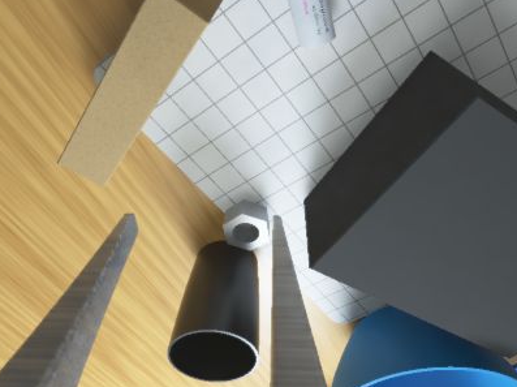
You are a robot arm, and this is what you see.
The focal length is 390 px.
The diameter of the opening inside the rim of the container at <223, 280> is 0.059 metres.
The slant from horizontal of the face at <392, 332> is 66 deg.
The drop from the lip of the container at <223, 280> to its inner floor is 0.076 metres.
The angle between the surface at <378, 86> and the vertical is 90 deg.
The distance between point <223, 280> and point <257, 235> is 0.041 metres.
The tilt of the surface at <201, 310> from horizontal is 88 deg.
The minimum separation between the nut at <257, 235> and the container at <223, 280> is 0.012 metres.
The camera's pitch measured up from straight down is 38 deg.
